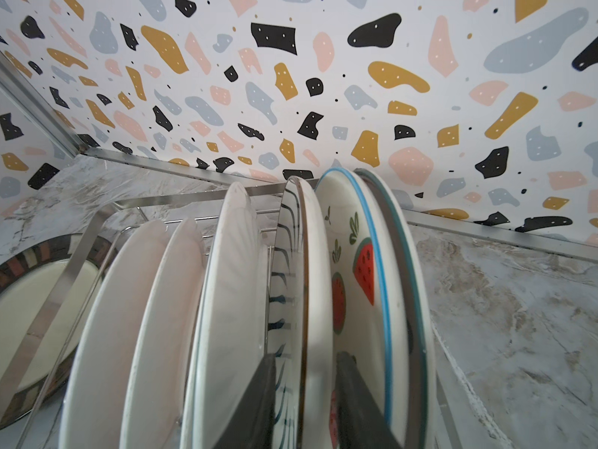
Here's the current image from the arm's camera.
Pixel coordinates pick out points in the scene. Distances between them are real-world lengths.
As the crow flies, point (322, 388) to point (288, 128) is 13.1 inches.
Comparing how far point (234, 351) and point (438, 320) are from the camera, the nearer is point (234, 351).
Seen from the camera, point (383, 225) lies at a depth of 4.3 inches.
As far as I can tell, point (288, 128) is 14.3 inches from the camera.
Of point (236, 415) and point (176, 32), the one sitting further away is point (176, 32).
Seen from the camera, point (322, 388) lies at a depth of 3.4 inches.
